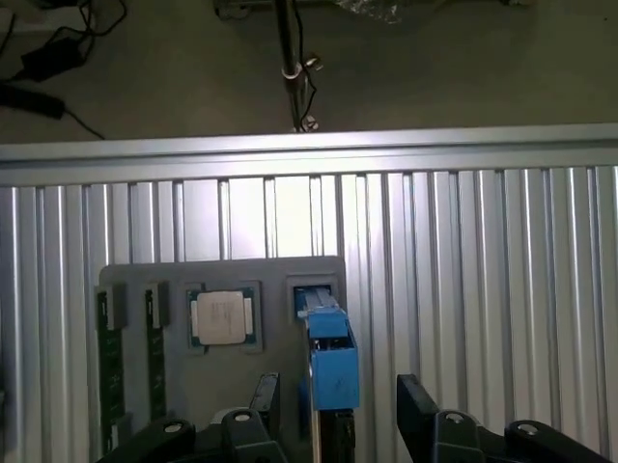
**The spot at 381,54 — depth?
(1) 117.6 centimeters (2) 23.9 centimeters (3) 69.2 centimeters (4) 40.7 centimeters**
1

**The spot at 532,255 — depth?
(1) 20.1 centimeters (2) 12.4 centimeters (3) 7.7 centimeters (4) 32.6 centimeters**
4

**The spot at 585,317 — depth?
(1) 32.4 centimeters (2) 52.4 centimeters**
1

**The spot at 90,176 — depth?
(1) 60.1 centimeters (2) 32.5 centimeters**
2

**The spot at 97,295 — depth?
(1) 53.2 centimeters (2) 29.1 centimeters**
2

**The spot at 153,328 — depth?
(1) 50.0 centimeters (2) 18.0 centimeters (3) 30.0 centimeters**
3

